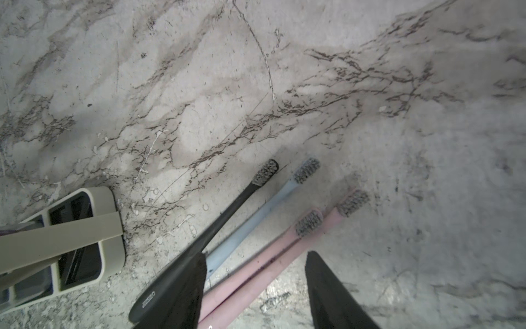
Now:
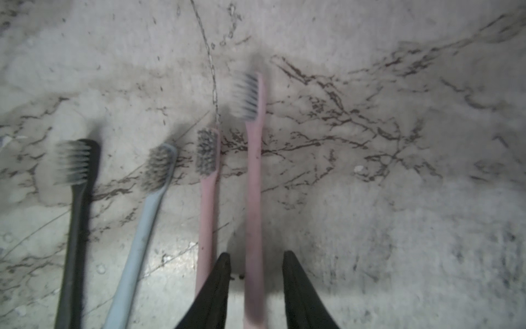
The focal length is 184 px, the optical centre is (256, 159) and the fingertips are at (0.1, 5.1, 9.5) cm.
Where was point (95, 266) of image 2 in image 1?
[202, 205]
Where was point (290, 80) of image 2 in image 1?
[319, 61]
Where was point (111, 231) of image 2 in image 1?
[211, 180]
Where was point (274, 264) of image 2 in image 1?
[325, 193]
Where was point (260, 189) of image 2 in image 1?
[307, 137]
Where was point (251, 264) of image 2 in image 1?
[306, 195]
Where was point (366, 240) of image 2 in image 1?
[402, 164]
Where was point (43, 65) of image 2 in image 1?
[177, 89]
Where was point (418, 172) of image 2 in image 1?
[437, 102]
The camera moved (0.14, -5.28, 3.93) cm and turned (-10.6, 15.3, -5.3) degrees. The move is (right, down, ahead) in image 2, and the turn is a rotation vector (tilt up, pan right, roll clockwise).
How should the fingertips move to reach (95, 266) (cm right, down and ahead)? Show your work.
In image 1: (202, 205)
Lens distortion: small
Corrected for the turn = (202, 205) rotated by (10.6, -15.3, 5.3) degrees = (142, 165)
Parallax in y = 165 - 266 = -101 px
Pixels from centre = 165 - 159 = 6 px
Depth = (focal length * move down - pixels from centre * move ahead) / parallax = (184 * (-5.28) - 6 * 3.93) / (-101) = (-971.52 - 23.58) / (-101) = -995.1 / (-101) = 9.9 cm
Right of the camera ≈ -8.6 cm
Down from the camera ≈ 5.4 cm
From the fingertips = (right, down, depth) - fingertips = (-8.6, 5.4, 9.9) - (0.1, 5.1, 9.5) = (-8.7, 0.3, 0.4) cm
If I closed now, would that point be between the fingertips? no
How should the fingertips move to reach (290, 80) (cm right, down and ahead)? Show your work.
In image 1: (319, 61)
Lens distortion: small, but non-square pixels can throw off triangulation
Depth ≈ 9.1 cm
Right of the camera ≈ 1.7 cm
Down from the camera ≈ -3.6 cm
From the fingertips = (right, down, depth) - fingertips = (1.7, -3.6, 9.1) - (0.1, 5.1, 9.5) = (1.6, -8.7, -0.4) cm
If I closed now, would that point be between the fingertips? no
